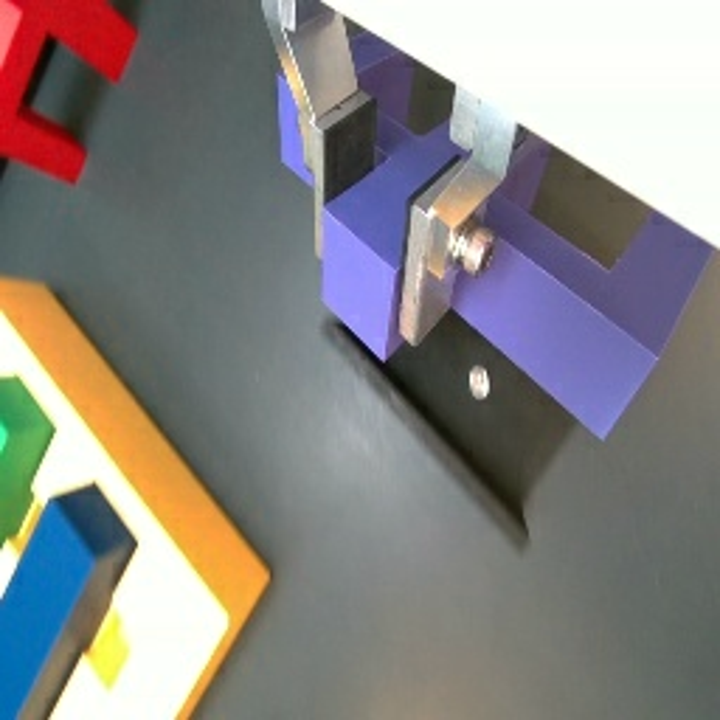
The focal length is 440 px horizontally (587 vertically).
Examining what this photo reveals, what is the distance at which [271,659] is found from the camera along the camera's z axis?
27.9 cm

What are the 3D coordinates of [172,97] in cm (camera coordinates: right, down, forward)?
(-12.1, -13.5, 29.5)

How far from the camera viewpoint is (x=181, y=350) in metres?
0.29

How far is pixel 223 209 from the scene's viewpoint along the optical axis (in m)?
0.28

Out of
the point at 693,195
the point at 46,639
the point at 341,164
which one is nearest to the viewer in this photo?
the point at 693,195

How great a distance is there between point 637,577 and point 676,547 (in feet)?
0.07

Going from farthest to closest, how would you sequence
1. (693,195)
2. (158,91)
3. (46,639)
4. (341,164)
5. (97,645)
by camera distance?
(158,91) > (97,645) > (46,639) > (341,164) > (693,195)

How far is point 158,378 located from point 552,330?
0.25 metres

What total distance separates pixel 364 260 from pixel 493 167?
0.150 ft

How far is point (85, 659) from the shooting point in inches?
9.90

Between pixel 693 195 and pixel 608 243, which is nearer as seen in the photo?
pixel 693 195

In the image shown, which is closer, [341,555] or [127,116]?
[341,555]

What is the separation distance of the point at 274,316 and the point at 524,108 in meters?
0.22

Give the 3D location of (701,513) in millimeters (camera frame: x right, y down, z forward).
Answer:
(175, 56, 218)

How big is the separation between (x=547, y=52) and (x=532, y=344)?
0.10 m

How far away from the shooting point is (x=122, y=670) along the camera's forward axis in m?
0.24

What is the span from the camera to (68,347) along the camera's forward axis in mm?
290

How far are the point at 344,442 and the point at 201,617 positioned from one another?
0.345 ft

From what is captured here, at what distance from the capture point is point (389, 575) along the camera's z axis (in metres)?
0.26

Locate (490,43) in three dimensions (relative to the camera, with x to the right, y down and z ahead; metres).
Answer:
(0.023, -0.039, 0.071)

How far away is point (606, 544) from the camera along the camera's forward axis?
229 mm

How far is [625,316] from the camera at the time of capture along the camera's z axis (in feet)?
0.42

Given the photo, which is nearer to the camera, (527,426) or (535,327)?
(535,327)
